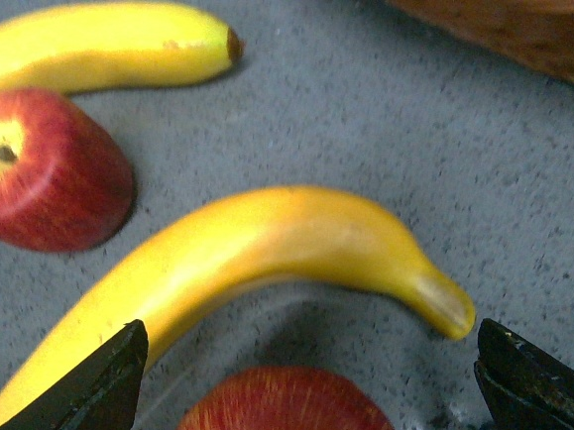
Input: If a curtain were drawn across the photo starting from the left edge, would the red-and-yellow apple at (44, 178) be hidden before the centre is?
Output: Yes
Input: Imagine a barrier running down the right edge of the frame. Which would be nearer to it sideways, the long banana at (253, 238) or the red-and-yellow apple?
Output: The long banana
